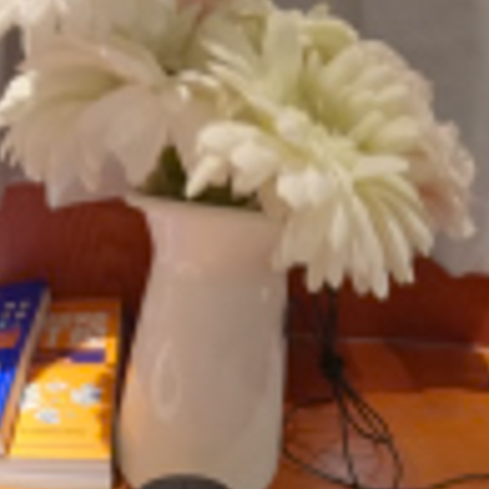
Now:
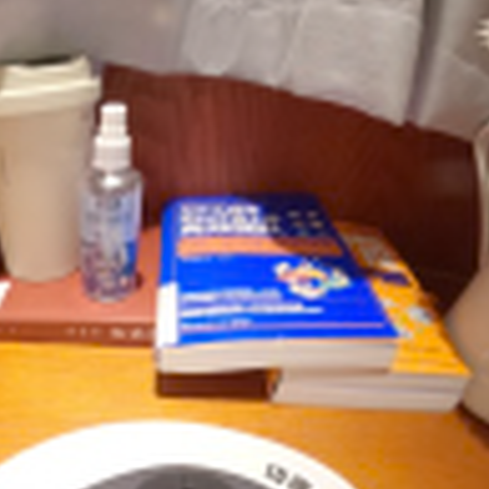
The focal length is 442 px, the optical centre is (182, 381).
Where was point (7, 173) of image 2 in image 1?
out of view
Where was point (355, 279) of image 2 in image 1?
[2, 372]
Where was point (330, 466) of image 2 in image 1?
out of view
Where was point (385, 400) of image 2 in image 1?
[25, 480]
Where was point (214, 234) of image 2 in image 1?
out of view
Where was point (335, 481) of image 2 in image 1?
out of view
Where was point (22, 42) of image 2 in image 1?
out of view
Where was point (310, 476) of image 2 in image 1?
out of view
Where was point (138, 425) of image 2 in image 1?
out of view
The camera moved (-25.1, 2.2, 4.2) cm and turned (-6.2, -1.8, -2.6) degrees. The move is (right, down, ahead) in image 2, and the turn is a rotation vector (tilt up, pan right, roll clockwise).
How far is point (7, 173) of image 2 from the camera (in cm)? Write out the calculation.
In image 1: out of view, so can't triangulate
Depth by eye ≈ 25.0 cm
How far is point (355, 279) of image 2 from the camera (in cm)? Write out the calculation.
In image 1: (2, 372)
Lens distortion: too large to triangulate
Depth by eye ≈ 28.9 cm
